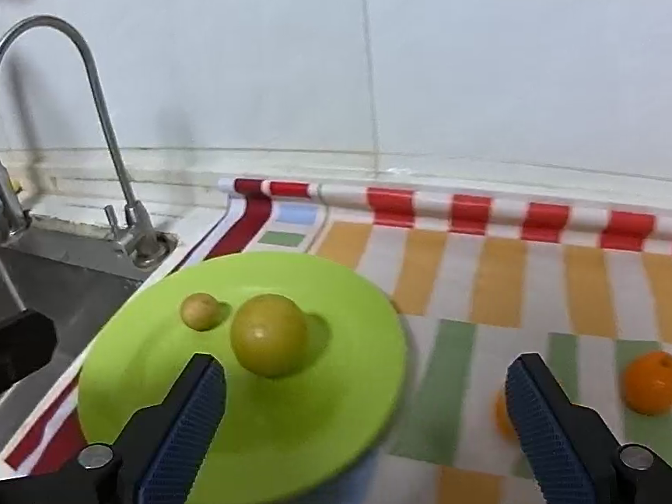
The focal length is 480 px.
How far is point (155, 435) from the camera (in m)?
0.08
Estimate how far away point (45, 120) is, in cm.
53.4
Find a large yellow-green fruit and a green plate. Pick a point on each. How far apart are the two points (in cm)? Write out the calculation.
Large yellow-green fruit: at (270, 327), depth ≈ 27.6 cm
Green plate: at (291, 432), depth ≈ 25.3 cm
Difference across the image ≈ 5.9 cm
Depth difference = 27.6 − 25.3 = 2.3 cm
Distance = √(difference across the image² + depth difference²) = √(5.9² + 2.3²) = 6.3 cm
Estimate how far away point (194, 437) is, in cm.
9.3
